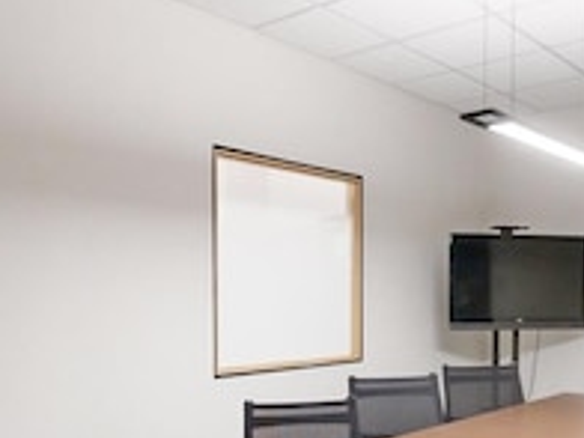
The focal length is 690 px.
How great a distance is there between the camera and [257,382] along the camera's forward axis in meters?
3.99

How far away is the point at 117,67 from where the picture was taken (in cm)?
354

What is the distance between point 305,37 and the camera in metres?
4.23

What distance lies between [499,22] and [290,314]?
82.1 inches

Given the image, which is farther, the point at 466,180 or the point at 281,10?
the point at 466,180

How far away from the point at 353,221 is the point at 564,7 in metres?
1.89

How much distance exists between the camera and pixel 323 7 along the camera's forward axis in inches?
149

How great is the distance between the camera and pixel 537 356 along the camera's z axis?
5.44m

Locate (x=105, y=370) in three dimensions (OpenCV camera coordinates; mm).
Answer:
(-848, 738, 3333)

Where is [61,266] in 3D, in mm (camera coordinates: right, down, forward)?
(-995, 242, 3248)

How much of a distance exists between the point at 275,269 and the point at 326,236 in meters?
0.52

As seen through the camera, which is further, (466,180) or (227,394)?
(466,180)

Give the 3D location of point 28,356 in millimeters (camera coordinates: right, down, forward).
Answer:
(-1102, 613, 3093)

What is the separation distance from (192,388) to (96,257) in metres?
0.85

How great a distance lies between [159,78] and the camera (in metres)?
3.70

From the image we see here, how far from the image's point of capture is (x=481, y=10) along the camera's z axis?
3737 mm

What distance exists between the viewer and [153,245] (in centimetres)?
361

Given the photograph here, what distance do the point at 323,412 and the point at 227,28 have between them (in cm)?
228

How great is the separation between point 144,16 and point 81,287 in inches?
53.3

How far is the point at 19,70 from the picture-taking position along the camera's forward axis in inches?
126
